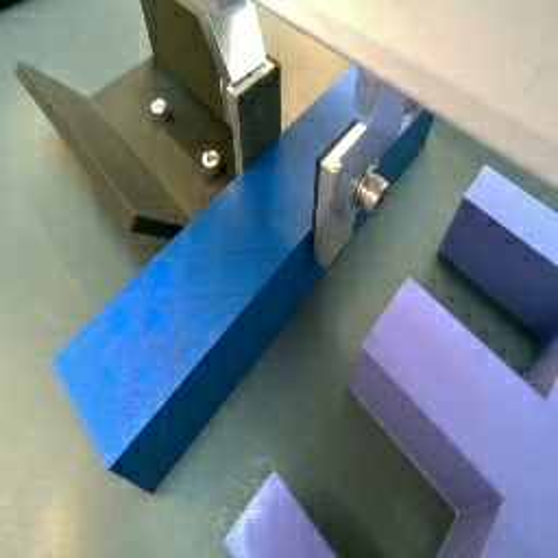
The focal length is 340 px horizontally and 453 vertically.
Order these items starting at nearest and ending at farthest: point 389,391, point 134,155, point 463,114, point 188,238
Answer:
point 463,114, point 389,391, point 188,238, point 134,155

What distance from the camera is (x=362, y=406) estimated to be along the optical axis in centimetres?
13.9

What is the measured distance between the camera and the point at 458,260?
162mm

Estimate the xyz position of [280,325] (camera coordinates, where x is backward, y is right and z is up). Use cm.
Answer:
(-15.3, 0.3, -1.6)

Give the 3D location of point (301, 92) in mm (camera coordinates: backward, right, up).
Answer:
(-225, 19, 93)

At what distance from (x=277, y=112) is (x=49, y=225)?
0.435 feet

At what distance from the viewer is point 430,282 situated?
16.3 centimetres

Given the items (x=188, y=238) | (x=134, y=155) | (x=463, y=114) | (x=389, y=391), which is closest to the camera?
(x=463, y=114)

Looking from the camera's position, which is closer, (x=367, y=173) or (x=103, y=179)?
(x=367, y=173)

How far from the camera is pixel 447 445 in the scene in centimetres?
10.6

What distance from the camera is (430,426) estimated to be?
0.357ft

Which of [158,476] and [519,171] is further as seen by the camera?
[519,171]

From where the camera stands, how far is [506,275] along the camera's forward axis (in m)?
0.147

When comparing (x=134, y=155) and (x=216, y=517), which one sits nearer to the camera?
(x=216, y=517)

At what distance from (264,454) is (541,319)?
4.92 inches

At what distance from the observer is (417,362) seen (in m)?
0.114

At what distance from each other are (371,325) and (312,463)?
2.08 inches

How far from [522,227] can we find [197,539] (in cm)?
15.5

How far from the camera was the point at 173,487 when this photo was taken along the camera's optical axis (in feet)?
0.422

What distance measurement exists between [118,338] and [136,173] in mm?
78

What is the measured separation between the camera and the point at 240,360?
0.460 ft

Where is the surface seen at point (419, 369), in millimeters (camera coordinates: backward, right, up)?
(-113, 49, -23)

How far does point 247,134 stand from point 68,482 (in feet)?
0.416
